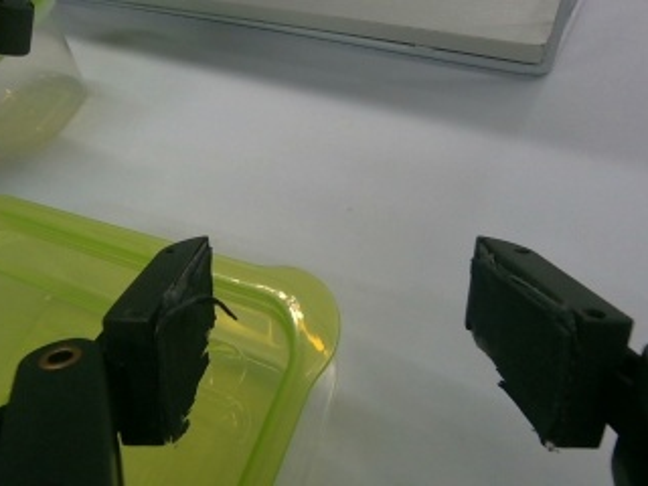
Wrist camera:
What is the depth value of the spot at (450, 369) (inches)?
~5.8 in
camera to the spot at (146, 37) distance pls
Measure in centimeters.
~29.0 cm
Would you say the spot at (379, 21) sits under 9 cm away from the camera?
Nope
